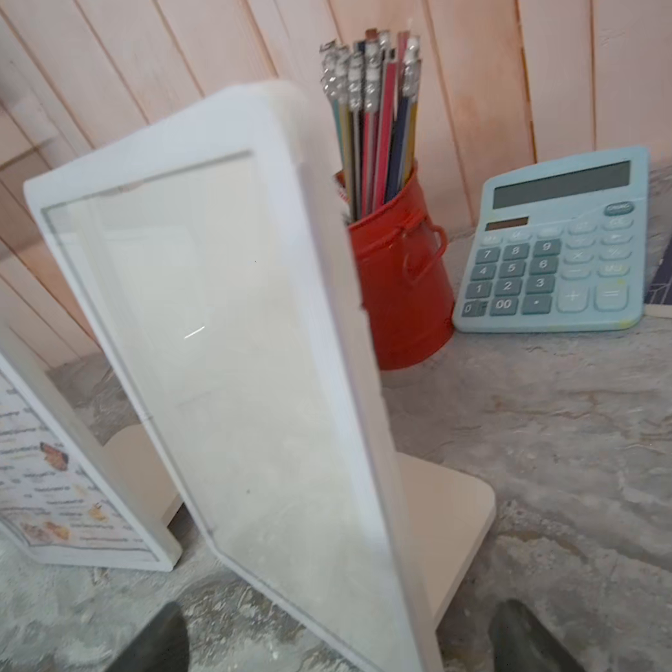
With this view, which vertical direction should the gripper go to line up with the red pencil pot at (399, 243)?
up
The red pencil pot at (399, 243) left or right of gripper?
right
Would a 9.5 cm forward shift leave the gripper's fingertips beyond the red pencil pot at (399, 243)? True or false?
false
